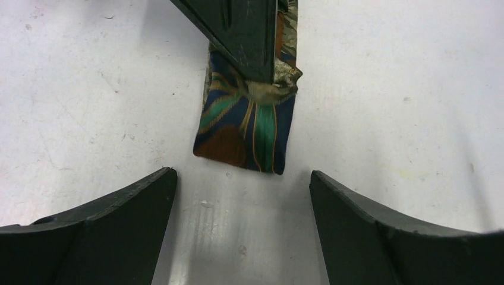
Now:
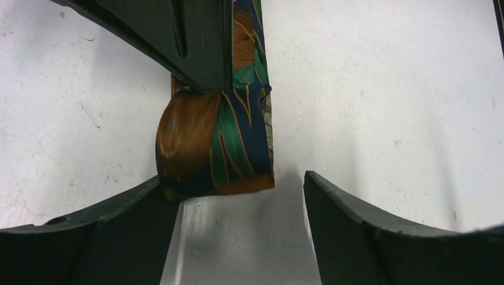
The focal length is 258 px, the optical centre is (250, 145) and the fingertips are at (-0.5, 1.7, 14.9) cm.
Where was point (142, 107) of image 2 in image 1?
[156, 73]
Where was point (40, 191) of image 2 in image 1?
[64, 148]
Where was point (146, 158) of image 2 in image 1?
[160, 118]
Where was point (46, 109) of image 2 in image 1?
[70, 78]
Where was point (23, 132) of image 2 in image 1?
[50, 97]
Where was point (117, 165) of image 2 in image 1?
[133, 125]
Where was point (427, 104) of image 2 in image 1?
[435, 63]
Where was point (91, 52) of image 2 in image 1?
[111, 28]
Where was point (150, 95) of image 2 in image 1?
[164, 63]
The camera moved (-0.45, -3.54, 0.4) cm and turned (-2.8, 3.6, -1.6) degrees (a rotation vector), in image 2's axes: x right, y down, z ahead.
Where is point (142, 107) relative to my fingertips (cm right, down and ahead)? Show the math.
Same point in image 1: (156, 73)
Lens distortion: small
Corrected for the turn = (156, 73) rotated by (2.8, -3.6, 1.6) degrees = (138, 54)
Disparity in y = 54 - 107 = -53 px
Pixels from centre = 54 - 145 = -91 px
Depth = (focal length · move down - pixels from centre · move ahead) / disparity = (258 · (-3.54) - (-91) · 0.4) / (-53) = (-913.32 - (-36.4)) / (-53) = -876.92 / (-53) = 16.5 cm
Right of the camera = (x - centre x) · depth / focal length = (142 - 250) · 16.5 / 258 = -6.9 cm
Down from the camera = (y - centre y) · depth / focal length = (107 - 145) · 16.5 / 258 = -2.4 cm
Offset = (right, down, depth) - fingertips = (-6.9, -2.4, 16.5) - (-0.5, 1.7, 14.9) = (-6.4, -4.1, 1.6) cm
Would closing now pinch that exact spot? no
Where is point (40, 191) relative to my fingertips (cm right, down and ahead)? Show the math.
Same point in image 1: (64, 148)
Lens distortion: small
Corrected for the turn = (64, 148) rotated by (2.8, -3.6, 1.6) degrees = (38, 130)
Disparity in y = 130 - 191 = -61 px
Pixels from centre = 130 - 145 = -15 px
Depth = (focal length · move down - pixels from centre · move ahead) / disparity = (258 · (-3.54) - (-15) · 0.4) / (-61) = (-913.32 - (-6)) / (-61) = -907.32 / (-61) = 14.9 cm
Right of the camera ≈ -12.3 cm
Down from the camera ≈ 2.7 cm
Offset = (right, down, depth) - fingertips = (-12.3, 2.7, 14.9) - (-0.5, 1.7, 14.9) = (-11.8, 1.0, 0.0) cm
Would closing now pinch that exact spot? no
